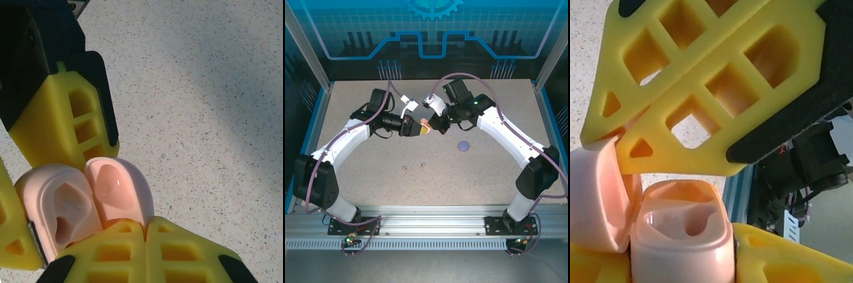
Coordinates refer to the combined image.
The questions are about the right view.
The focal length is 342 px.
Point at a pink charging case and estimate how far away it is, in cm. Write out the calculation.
Pixel: (681, 252)
Edges: (631, 253), (734, 253)
Span in the image = 734 - 631 = 103 px
Physical span ≈ 1.9 cm
Depth = focal length · physical span / span in the image = 342 · 1.9 / 103 = 6.3 cm
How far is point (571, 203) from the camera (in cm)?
6.5
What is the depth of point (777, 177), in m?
0.522
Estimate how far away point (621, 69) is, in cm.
8.2
